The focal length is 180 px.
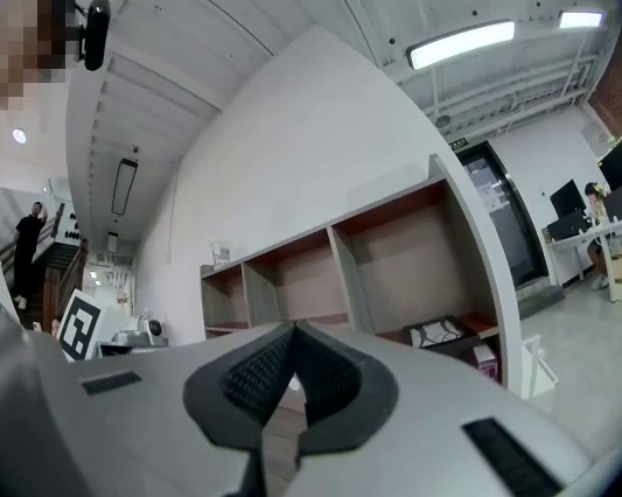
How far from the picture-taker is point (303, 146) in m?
0.593

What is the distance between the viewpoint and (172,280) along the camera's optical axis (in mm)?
1197

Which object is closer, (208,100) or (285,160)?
(285,160)

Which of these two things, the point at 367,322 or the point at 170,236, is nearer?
the point at 367,322

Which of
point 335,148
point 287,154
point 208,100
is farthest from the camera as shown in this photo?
point 208,100

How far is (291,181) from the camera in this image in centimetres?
60.5

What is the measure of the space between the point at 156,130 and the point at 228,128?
3.386ft

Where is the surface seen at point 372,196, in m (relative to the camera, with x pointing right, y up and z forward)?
(0.164, 0.134, 0.442)

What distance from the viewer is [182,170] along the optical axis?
148.5 centimetres

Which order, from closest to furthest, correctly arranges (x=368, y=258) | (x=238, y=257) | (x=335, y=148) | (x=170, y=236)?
(x=368, y=258), (x=335, y=148), (x=238, y=257), (x=170, y=236)

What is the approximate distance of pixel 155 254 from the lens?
1.654 metres

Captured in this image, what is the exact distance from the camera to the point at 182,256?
43.27 inches

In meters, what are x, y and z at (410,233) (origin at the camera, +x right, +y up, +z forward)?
(0.237, 0.032, 0.396)

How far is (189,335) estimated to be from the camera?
92.8cm

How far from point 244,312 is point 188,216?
950 mm

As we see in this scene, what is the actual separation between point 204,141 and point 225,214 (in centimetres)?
100.7

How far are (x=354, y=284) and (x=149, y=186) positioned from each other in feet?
9.426

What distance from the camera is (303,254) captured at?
546 millimetres

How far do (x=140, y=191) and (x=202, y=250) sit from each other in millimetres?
2184

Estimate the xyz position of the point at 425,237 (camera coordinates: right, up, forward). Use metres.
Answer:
(0.266, 0.022, 0.376)

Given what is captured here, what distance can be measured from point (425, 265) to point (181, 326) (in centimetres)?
142.3

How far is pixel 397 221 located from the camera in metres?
0.415

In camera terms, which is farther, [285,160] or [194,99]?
[194,99]
